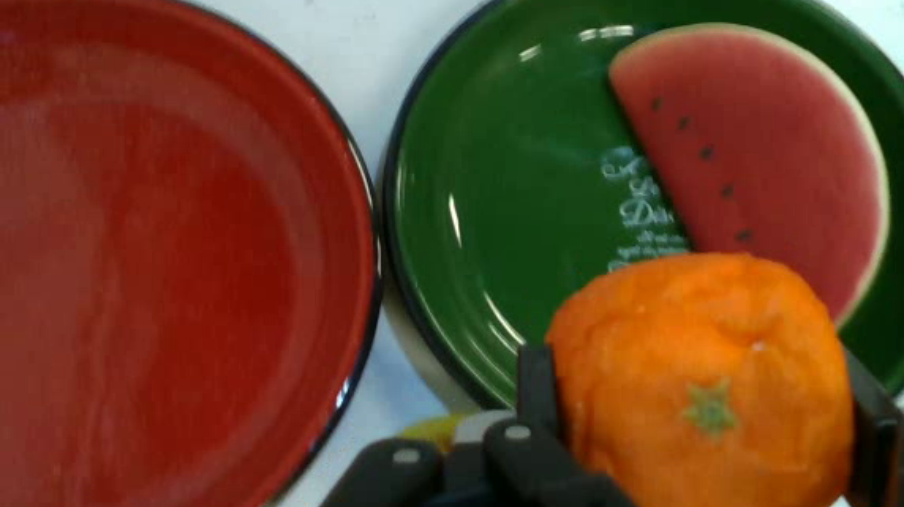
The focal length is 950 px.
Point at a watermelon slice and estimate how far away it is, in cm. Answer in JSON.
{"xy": [760, 144], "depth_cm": 37.3}
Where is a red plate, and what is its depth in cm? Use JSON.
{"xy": [192, 248], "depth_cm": 37.8}
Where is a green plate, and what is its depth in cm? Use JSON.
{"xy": [522, 191], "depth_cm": 39.6}
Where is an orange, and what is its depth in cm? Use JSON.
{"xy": [700, 365], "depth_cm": 15.5}
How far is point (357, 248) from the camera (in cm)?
35.6
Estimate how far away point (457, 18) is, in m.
0.429
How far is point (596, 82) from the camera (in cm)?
41.6
